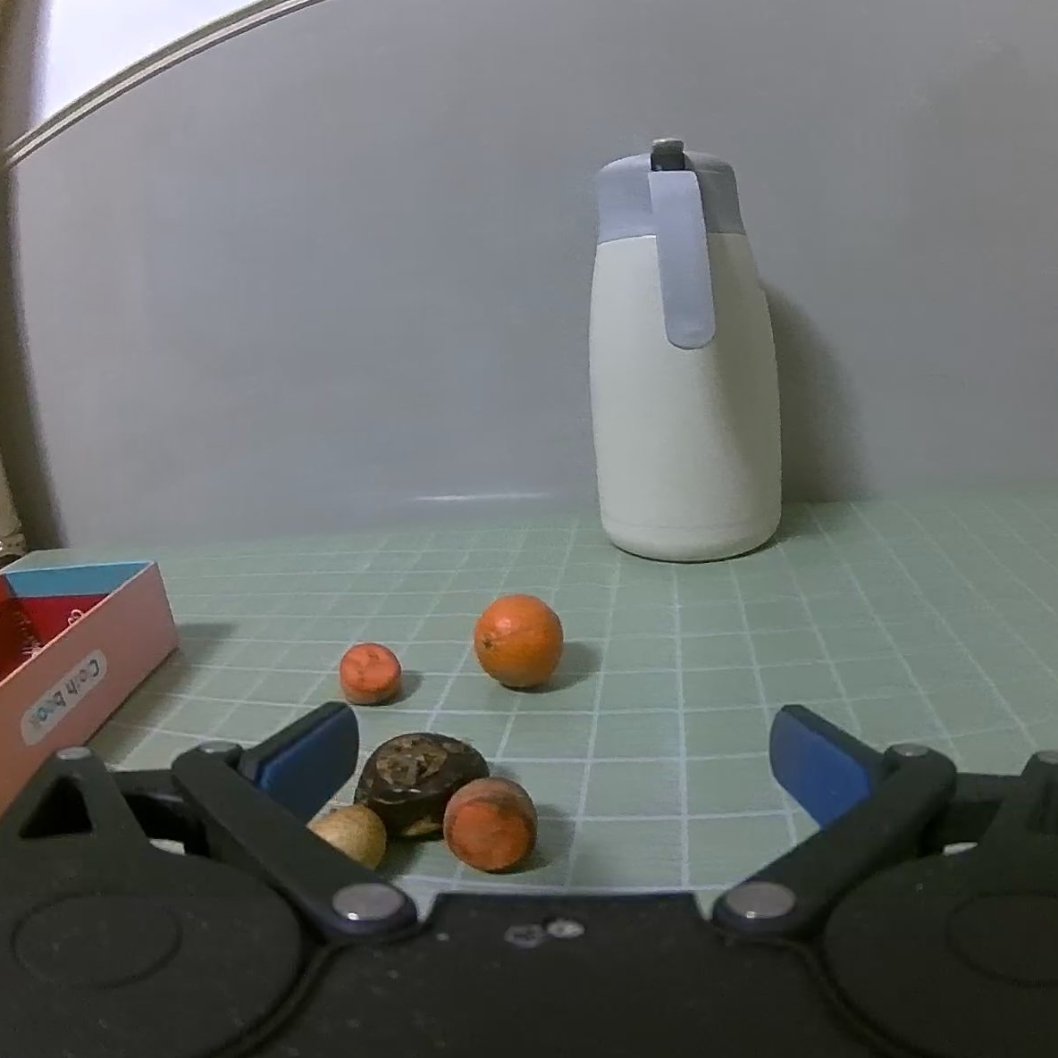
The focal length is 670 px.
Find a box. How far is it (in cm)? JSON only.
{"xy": [83, 671], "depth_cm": 27.4}
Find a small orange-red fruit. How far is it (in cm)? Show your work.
Pixel: (371, 671)
Edges: (370, 642), (370, 705)
Size in the image = 705 - 642 = 63 px
True size ~ 3.0 cm
Depth = focal length * true size / size in the image = 670 * 3.0 / 63 = 31.9 cm
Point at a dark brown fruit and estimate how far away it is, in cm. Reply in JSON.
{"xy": [423, 778], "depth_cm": 21.4}
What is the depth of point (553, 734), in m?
0.28
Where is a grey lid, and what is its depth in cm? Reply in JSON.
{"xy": [625, 205], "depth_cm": 37.4}
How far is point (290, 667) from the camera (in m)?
0.35
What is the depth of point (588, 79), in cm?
44.5
